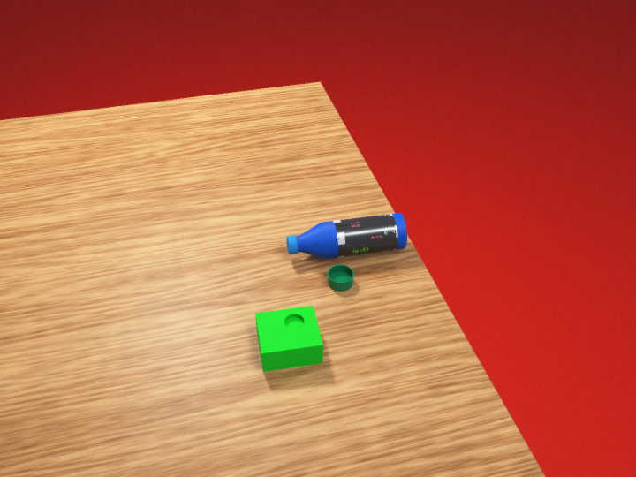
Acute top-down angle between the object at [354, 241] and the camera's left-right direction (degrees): 11
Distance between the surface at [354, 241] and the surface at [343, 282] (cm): 7.3
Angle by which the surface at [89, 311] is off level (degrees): 0
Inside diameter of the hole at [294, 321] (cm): 2.8
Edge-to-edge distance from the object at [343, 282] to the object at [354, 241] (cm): 1.9
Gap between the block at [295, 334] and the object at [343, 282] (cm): 7.5
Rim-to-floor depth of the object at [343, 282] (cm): 1.4
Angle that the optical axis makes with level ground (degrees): 40
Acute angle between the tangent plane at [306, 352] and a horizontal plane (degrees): 89
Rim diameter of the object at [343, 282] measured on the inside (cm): 3.8
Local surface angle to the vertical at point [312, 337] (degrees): 90
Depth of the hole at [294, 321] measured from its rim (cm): 0.8
